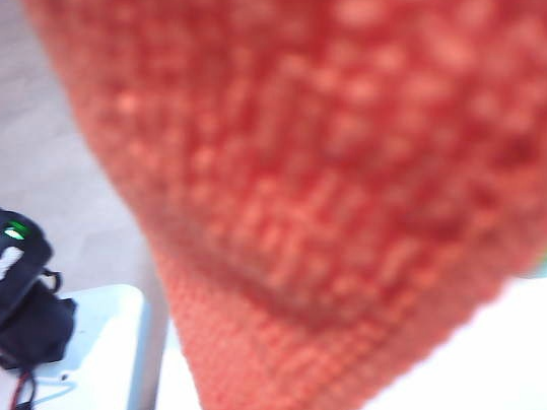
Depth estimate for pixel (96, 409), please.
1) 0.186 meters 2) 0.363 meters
2
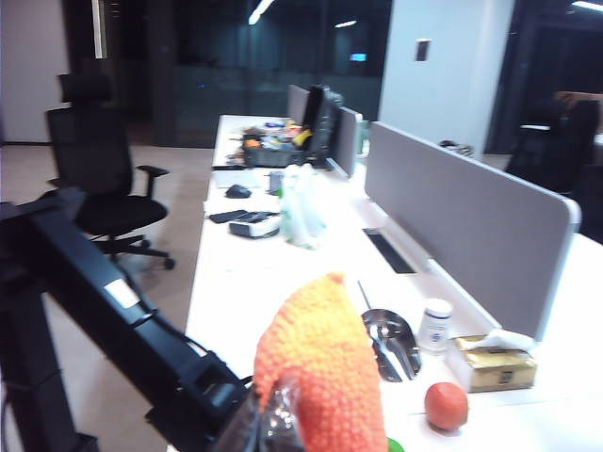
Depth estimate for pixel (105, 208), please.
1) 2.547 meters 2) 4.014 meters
1
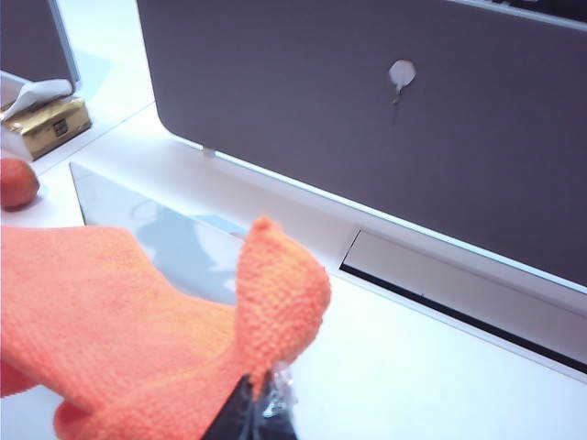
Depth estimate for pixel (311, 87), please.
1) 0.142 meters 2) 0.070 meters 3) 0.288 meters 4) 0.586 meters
4
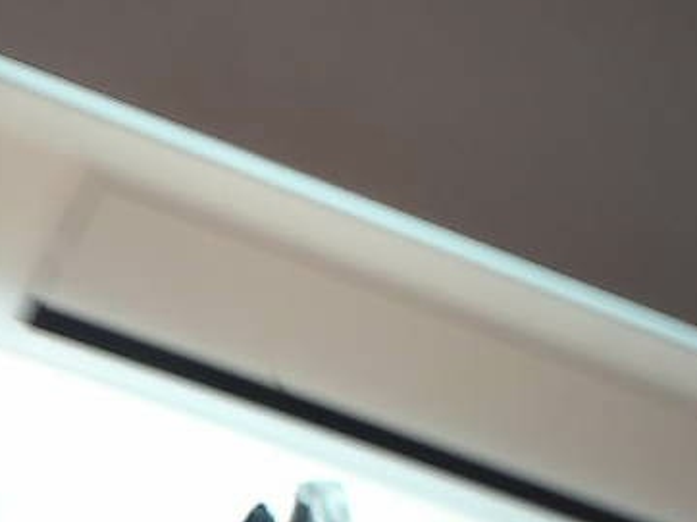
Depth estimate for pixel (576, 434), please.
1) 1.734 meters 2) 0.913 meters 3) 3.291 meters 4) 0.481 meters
4
